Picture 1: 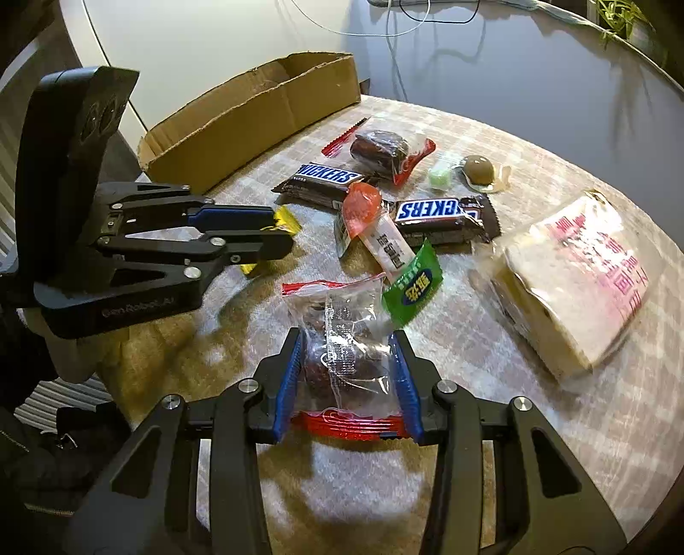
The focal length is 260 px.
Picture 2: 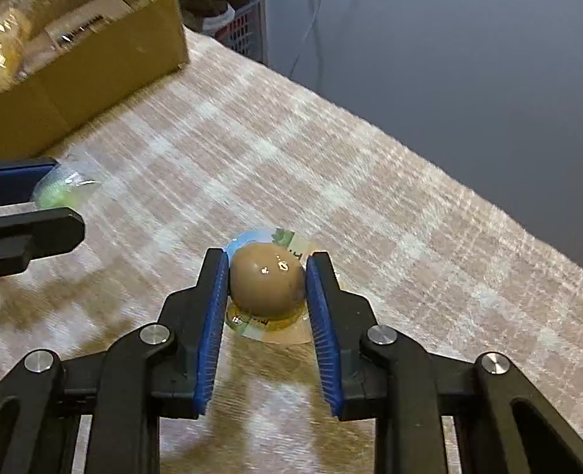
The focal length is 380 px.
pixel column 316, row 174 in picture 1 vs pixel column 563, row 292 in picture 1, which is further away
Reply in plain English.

Of pixel column 316, row 174 in picture 1 and pixel column 563, row 292 in picture 1, the more remote from the camera is pixel column 316, row 174 in picture 1.

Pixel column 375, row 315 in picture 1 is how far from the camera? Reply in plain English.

From the lens, pixel column 375, row 315 in picture 1 is about 11.7cm away.

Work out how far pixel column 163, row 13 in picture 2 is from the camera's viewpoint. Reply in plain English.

Measured from the camera, pixel column 163, row 13 in picture 2 is 19.6cm away.

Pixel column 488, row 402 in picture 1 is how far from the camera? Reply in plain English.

As far as I can tell, pixel column 488, row 402 in picture 1 is 7.0cm from the camera.

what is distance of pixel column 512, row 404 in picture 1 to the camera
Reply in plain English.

Pixel column 512, row 404 in picture 1 has a depth from the camera of 6.3cm.

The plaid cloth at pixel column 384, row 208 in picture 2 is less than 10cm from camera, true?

nope

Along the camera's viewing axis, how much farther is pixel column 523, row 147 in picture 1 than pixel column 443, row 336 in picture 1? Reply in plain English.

Relative to the camera, pixel column 523, row 147 in picture 1 is deeper than pixel column 443, row 336 in picture 1 by 6.8cm.

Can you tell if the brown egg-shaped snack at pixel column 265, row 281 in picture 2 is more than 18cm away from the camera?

nope

